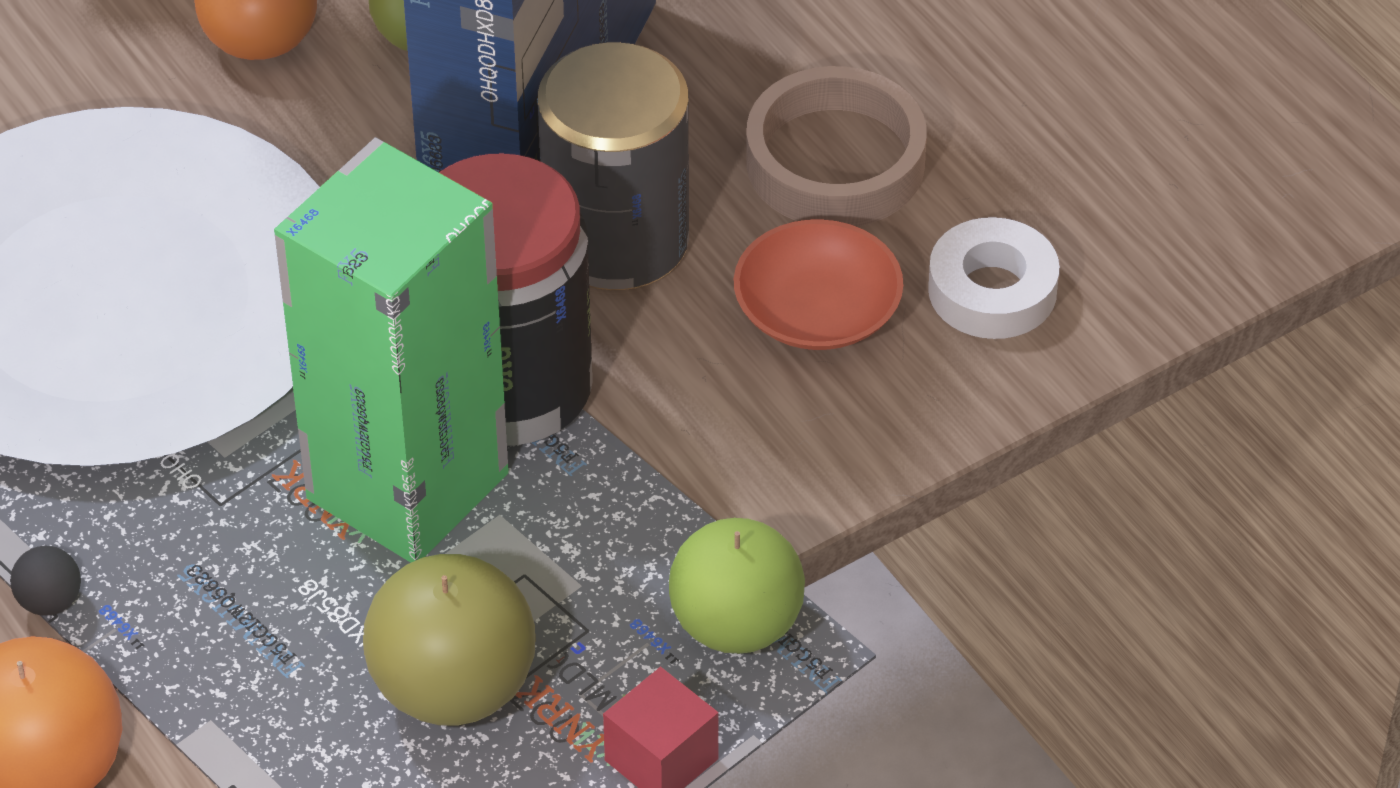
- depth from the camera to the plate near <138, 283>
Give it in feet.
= 6.7
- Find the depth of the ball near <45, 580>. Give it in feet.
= 6.2
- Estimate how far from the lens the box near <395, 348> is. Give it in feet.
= 5.9
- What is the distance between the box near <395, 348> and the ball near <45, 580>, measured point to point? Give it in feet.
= 0.7
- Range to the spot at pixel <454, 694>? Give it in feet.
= 6.0
